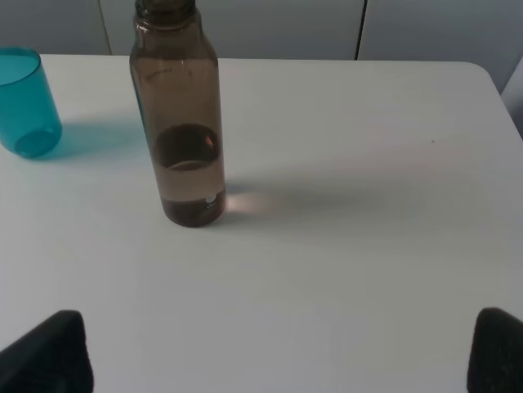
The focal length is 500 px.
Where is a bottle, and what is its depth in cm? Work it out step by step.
Pixel: (179, 124)
Edges: (140, 115), (220, 110)
Size in pixels = sqrt((220 - 140)^2 + (115 - 110)^2) = 80 px
Physical size: about 5.8 cm
Depth = focal length * physical size / size in pixels = 500 * 5.8 / 80 = 36.2 cm
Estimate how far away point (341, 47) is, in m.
0.771
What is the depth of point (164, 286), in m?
0.415
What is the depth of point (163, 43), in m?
0.315
